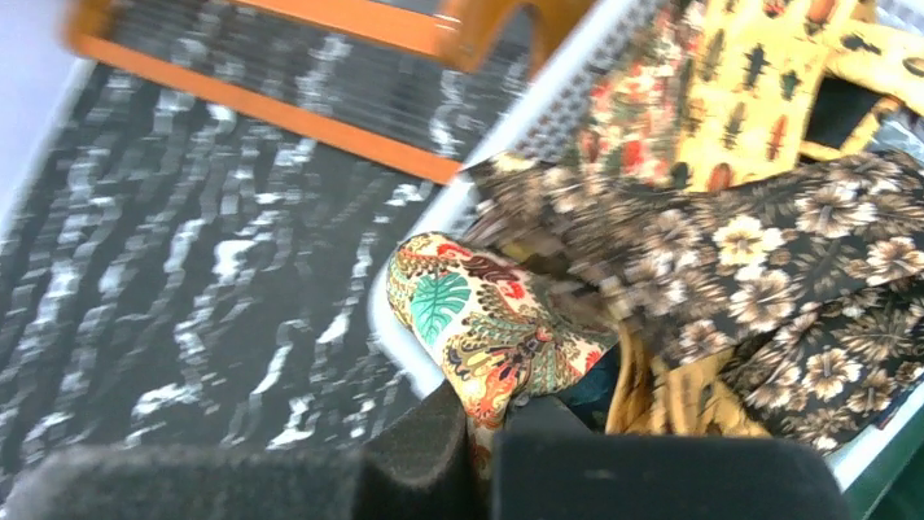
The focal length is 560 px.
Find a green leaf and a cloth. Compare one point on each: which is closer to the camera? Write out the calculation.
Green leaf: pixel (442, 292), depth ≈ 11.6 cm
Cloth: pixel (881, 256), depth ≈ 24.6 cm
Comparison: 11.6 < 24.6
Closer: green leaf
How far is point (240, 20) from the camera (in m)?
0.518
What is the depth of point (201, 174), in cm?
50.8
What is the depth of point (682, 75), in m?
0.320
